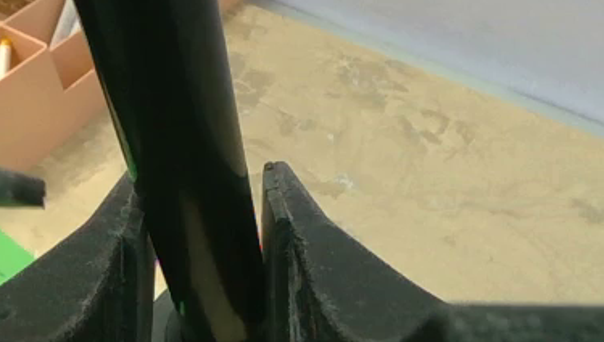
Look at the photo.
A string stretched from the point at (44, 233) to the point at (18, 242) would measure 0.8 inches.
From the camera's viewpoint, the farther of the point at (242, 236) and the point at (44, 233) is the point at (44, 233).
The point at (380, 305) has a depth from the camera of 3.1 inches.
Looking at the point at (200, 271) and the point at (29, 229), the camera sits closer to the point at (200, 271).
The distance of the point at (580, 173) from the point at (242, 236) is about 17.4 inches.
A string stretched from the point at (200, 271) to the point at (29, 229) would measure 16.8 inches.
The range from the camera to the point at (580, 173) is 20.0 inches.
